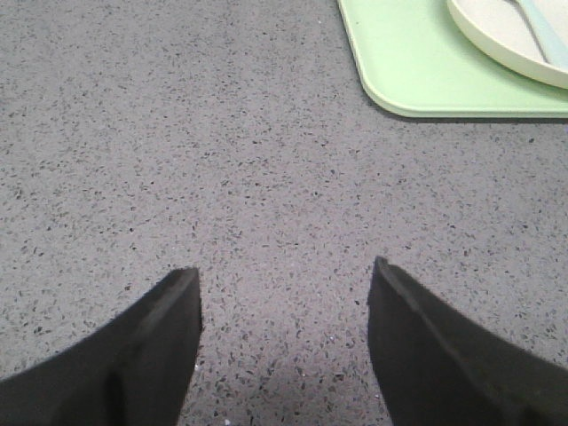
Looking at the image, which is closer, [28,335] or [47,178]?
[28,335]

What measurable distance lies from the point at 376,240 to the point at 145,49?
0.22 metres

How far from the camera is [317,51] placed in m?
0.34

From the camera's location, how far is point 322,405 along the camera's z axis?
19.2cm

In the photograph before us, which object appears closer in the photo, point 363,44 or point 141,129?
point 141,129

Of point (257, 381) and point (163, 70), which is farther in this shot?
point (163, 70)

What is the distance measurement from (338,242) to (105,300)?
0.12 meters

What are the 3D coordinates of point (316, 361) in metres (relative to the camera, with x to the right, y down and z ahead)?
(0.015, 0.078, 0.202)

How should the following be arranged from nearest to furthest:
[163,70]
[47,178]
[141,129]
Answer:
1. [47,178]
2. [141,129]
3. [163,70]

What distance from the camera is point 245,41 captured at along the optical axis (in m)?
0.34

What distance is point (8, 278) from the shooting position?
0.689 ft

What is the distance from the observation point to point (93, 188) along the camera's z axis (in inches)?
9.65

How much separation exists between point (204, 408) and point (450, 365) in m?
0.14

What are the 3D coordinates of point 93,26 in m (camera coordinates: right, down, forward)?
(-0.145, -0.126, 0.332)

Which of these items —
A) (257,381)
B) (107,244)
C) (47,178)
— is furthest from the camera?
(47,178)

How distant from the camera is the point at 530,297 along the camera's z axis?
0.23 m

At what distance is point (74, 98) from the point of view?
285 millimetres

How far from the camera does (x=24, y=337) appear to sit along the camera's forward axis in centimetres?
19.5

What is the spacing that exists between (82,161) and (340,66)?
0.20 metres

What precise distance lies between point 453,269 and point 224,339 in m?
0.13

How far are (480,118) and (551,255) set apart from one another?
0.365 ft

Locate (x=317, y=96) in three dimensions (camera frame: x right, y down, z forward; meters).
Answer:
(0.023, -0.069, 0.312)

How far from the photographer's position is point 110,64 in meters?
0.31
